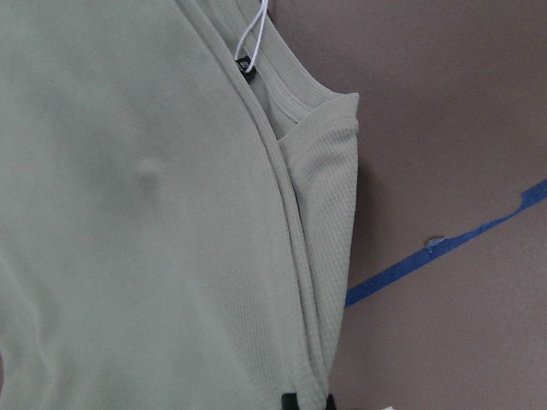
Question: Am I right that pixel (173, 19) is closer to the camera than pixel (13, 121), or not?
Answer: yes

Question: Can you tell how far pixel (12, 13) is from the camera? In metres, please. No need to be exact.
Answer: 0.31 m

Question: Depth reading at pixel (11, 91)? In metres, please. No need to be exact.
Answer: 0.32 m

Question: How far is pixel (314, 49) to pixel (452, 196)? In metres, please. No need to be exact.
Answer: 0.13 m

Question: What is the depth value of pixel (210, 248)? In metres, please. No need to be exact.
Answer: 0.27 m

